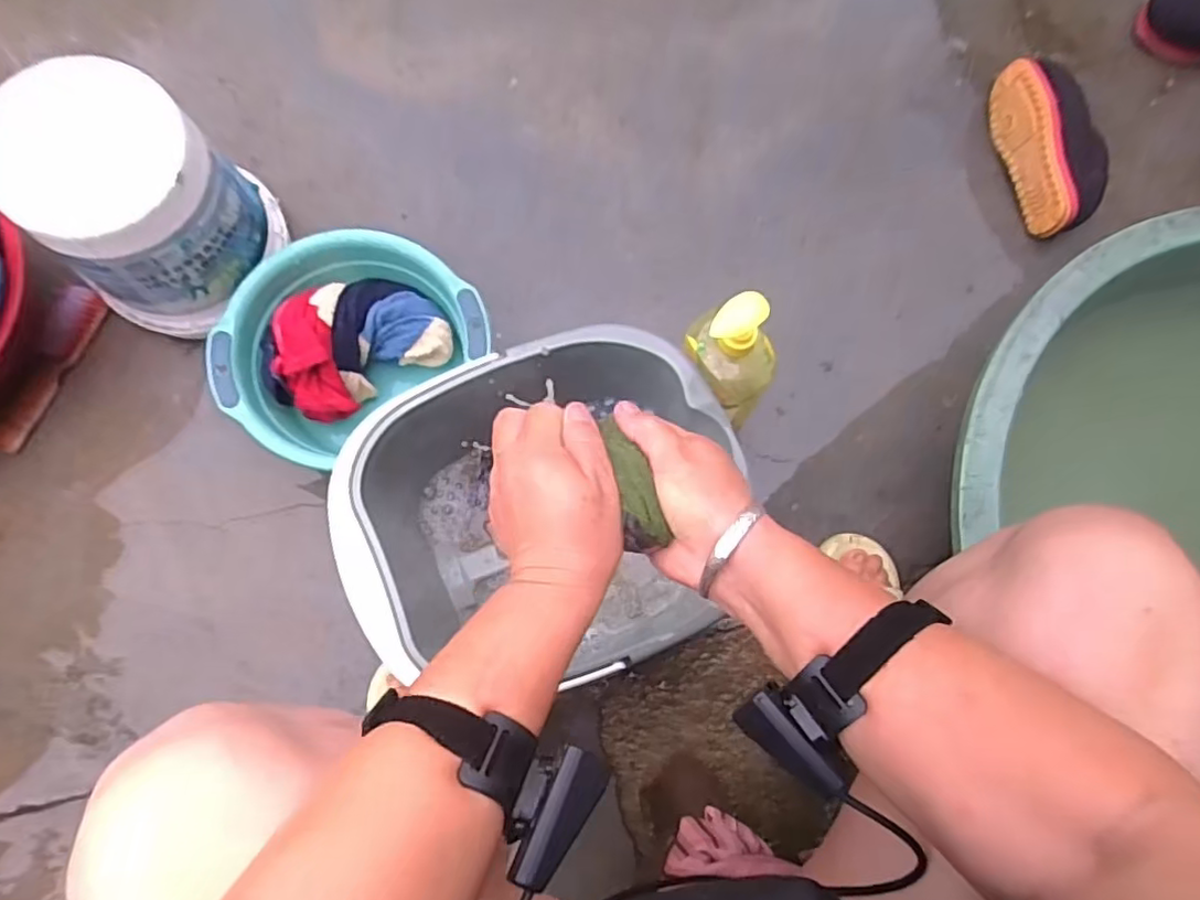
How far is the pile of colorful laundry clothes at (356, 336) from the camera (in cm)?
74.7
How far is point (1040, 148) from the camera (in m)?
0.798
